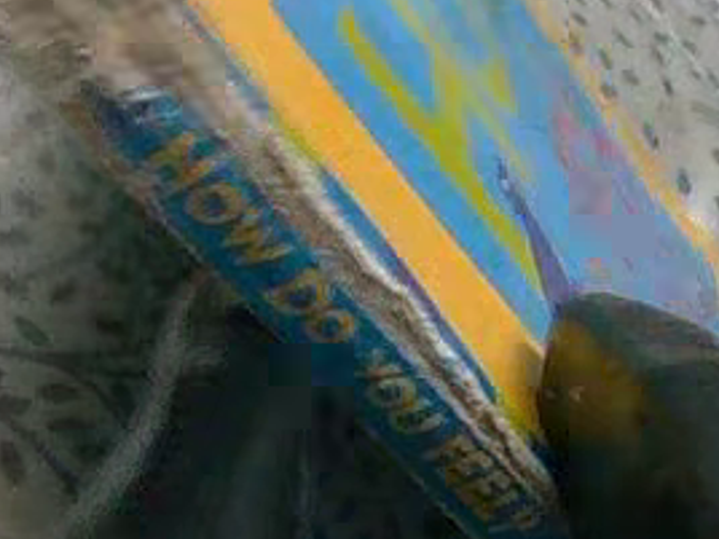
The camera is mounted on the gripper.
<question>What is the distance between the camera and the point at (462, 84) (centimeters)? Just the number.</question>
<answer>13.8</answer>
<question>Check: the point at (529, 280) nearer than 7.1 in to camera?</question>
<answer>Yes</answer>
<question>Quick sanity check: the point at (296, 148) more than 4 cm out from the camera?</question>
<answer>Yes</answer>
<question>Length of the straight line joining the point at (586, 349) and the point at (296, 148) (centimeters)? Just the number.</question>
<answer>3.0</answer>
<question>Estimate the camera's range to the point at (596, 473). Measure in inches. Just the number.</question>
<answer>3.2</answer>
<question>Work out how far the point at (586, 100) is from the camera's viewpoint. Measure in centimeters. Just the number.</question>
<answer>20.1</answer>
